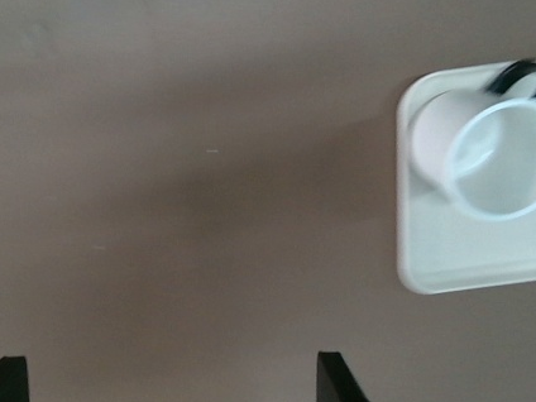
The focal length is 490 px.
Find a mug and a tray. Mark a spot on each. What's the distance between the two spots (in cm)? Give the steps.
Mug: at (496, 152), depth ~ 45.4 cm
Tray: at (450, 250), depth ~ 48.1 cm
Offset in the image plane ~ 10.0 cm
Depth offset = 48.1 - 45.4 = 2.7 cm
Distance = sqrt(offset in the image plane**2 + depth offset**2) = sqrt(10.0**2 + 2.7**2) = 10.4 cm
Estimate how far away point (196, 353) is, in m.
0.51
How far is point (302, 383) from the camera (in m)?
0.53
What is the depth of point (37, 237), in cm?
46.8
